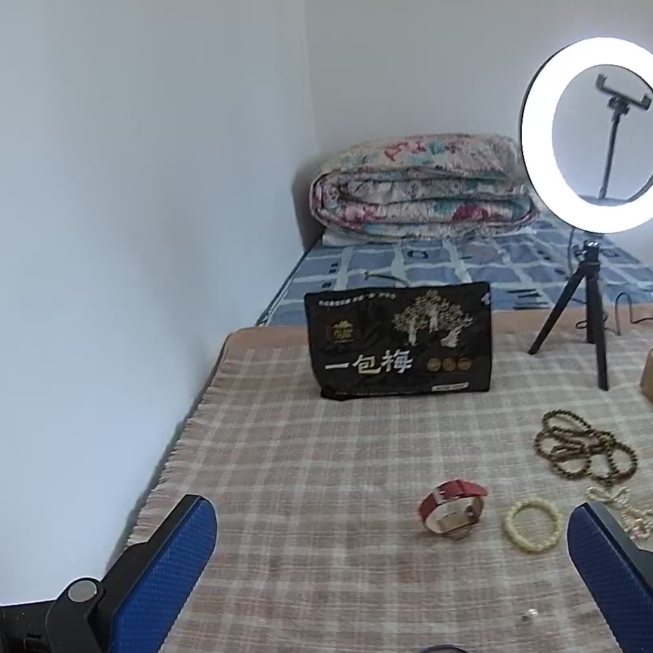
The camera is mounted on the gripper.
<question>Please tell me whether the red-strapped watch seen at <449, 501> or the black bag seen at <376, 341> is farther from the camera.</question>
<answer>the black bag</answer>
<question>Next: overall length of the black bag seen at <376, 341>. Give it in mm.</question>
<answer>233 millimetres</answer>
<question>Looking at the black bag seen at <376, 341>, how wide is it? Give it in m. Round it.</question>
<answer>0.14 metres</answer>
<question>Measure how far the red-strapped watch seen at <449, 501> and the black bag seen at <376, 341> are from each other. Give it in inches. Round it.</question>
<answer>10 inches</answer>
